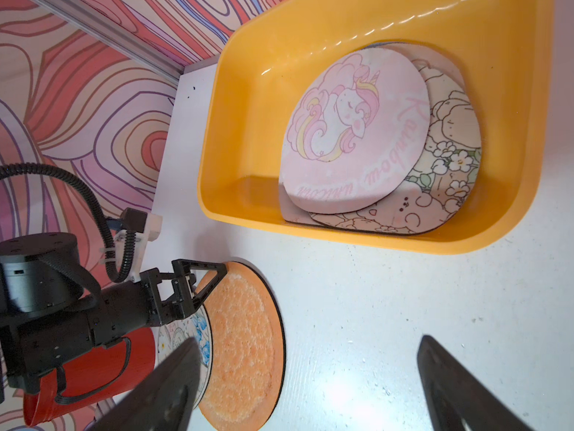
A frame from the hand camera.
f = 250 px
Relative to the gripper, how far over to the left or right is the shallow yellow-orange plastic storage box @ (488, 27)?
Right: 0.159 m

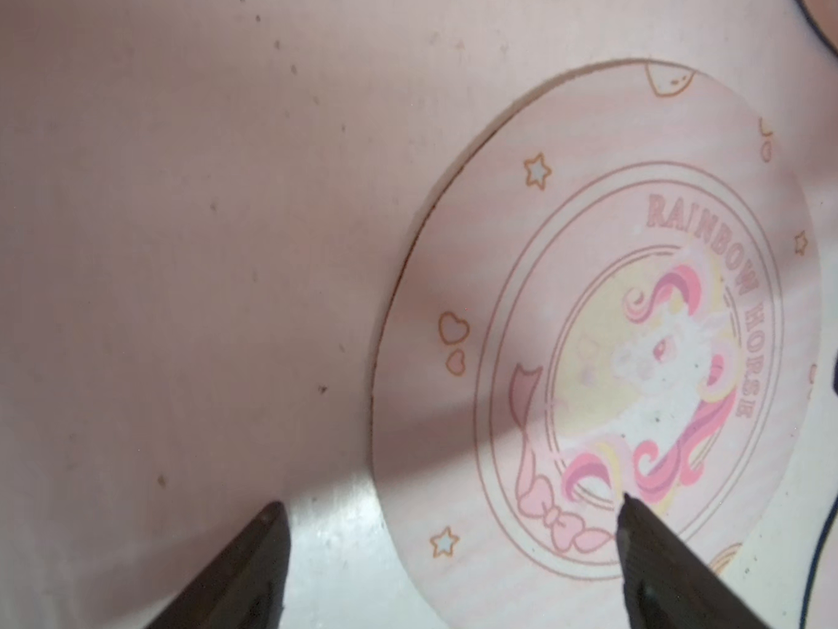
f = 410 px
Relative to the gripper, how far over to the left or right is the coaster @ (601, 333)?
Right: 0.047 m

